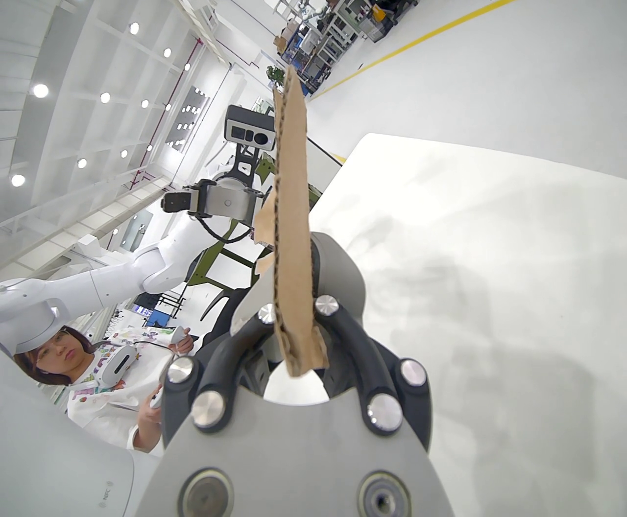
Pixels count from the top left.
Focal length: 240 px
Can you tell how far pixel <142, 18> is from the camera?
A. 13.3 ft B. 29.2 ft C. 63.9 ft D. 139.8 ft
A
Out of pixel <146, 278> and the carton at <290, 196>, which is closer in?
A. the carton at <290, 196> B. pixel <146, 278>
A
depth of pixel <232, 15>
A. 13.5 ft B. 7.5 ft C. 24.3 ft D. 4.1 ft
A
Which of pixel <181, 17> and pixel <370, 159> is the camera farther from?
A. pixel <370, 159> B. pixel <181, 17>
B
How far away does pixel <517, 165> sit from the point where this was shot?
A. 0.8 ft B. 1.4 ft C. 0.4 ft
A
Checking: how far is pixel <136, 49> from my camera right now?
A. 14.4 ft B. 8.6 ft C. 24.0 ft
A
